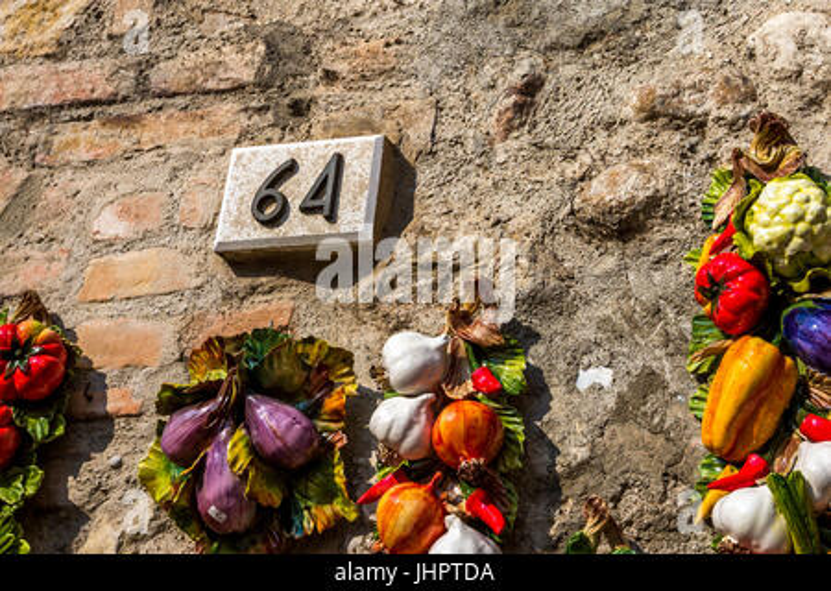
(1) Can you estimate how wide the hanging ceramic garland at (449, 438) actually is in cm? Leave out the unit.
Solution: 16
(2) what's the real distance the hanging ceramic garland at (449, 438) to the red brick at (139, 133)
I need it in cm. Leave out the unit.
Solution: 70
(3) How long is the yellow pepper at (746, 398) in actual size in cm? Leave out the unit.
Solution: 12
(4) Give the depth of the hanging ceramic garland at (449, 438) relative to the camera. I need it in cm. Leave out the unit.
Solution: 146
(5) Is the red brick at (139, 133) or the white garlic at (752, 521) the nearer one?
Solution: white garlic
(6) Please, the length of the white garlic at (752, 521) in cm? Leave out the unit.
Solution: 8
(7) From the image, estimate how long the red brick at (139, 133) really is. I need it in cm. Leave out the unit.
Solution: 28
